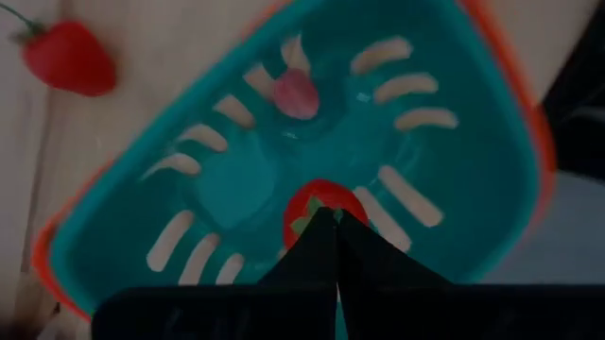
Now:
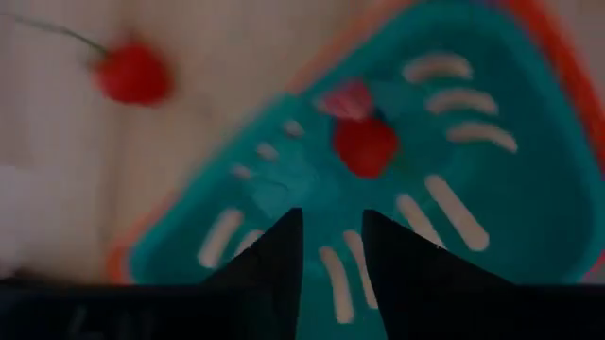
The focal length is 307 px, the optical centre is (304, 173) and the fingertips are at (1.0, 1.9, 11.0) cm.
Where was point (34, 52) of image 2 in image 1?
out of view
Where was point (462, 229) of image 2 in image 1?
[418, 212]
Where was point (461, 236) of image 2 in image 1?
[417, 218]
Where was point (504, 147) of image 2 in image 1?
[445, 126]
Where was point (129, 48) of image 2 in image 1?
[62, 23]
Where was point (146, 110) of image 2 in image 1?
[85, 100]
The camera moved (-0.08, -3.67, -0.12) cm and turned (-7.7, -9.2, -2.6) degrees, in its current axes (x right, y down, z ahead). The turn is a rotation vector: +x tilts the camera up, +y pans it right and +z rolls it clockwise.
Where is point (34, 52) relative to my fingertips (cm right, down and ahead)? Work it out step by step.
Match in image 1: out of view, so can't triangulate
Estimated depth ≈ 19.9 cm
Right of the camera ≈ -17.7 cm
Down from the camera ≈ -7.9 cm
Offset = (right, down, depth) - fingertips = (-17.7, -7.9, 19.9) - (1.0, 1.9, 11.0) = (-18.7, -9.8, 8.9) cm
Is that point where the fingertips would close? no
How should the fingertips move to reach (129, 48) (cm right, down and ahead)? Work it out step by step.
Match in image 1: (62, 23)
Lens distortion: small
With the camera's turn undone = (62, 23) rotated by (7.7, 9.2, 2.6) degrees = (126, -22)
Parallax in y = -22 - 48 = -70 px
Pixels from centre = -22 - 173 = -195 px
Depth = (focal length · move down - pixels from centre · move ahead) / parallax = (307 · (-3.67) - (-195) · (-0.12)) / (-70) = (-1126.69 - 23.4) / (-70) = -1150.09 / (-70) = 16.4 cm
Right of the camera ≈ -9.5 cm
Down from the camera ≈ -6.7 cm
Offset = (right, down, depth) - fingertips = (-9.5, -6.7, 16.4) - (1.0, 1.9, 11.0) = (-10.5, -8.6, 5.4) cm
Is that point where the fingertips would close? no
